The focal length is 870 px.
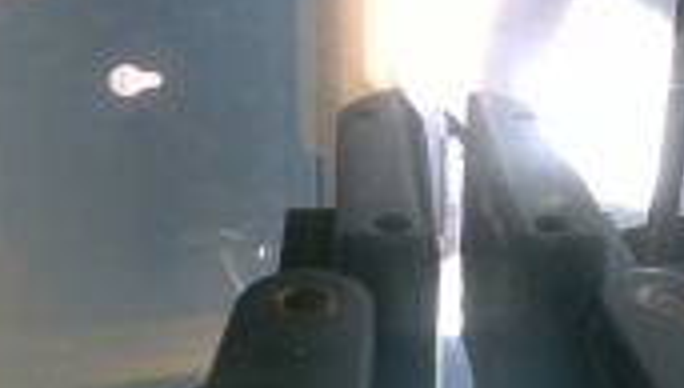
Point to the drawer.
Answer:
(78, 34)

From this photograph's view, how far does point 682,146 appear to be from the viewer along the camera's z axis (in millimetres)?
1734

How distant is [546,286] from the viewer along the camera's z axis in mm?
78

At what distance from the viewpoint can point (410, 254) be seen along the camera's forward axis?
3.24 inches

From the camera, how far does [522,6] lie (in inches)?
107.96

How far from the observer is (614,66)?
238.4 cm

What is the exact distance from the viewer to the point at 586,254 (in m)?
0.078

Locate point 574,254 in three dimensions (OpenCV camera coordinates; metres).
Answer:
(0.021, 0.005, 0.078)

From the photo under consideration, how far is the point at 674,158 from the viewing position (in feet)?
5.745

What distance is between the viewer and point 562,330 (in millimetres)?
80
